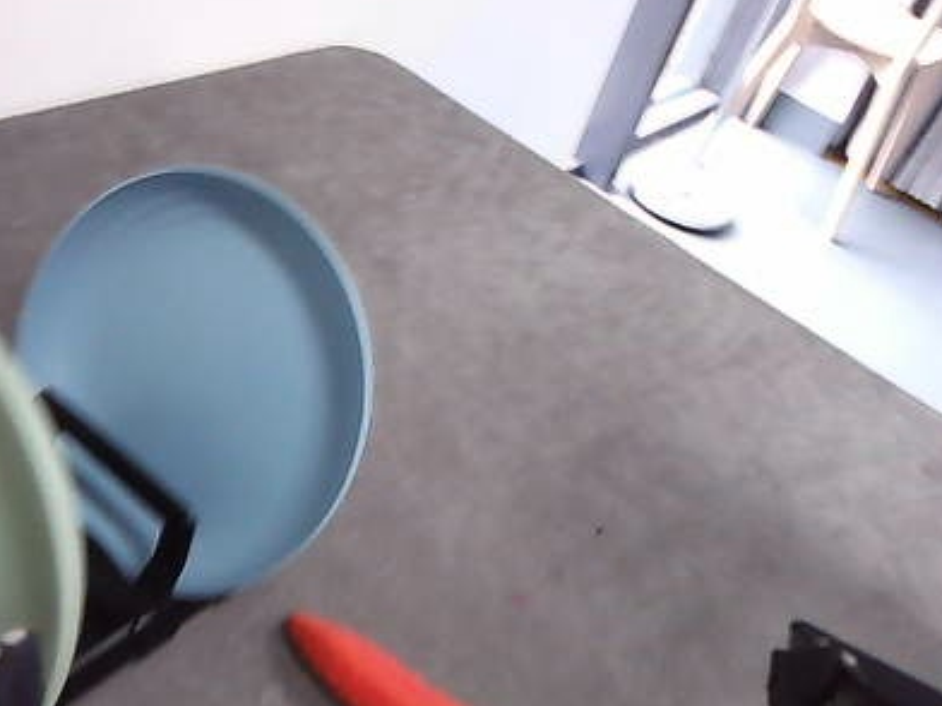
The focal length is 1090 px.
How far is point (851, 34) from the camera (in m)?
3.101
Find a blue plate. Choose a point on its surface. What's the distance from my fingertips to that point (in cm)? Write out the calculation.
Where the fingertips would meet: at (413, 663), depth ≈ 13.3 cm
Blue plate: at (191, 310), depth ≈ 54.4 cm
Ahead = object depth - fingertip depth = 54.4 - 13.3 = 41.1 cm
Right of the fingertips ≈ -11.1 cm
Down from the fingertips ≈ -9.3 cm
Straight-line distance = √(ahead² + right² + down²) = √(41.1² + (-11.1)² + (-9.3)²) = 43.6 cm
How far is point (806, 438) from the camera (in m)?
0.827
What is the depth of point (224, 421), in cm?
53.7
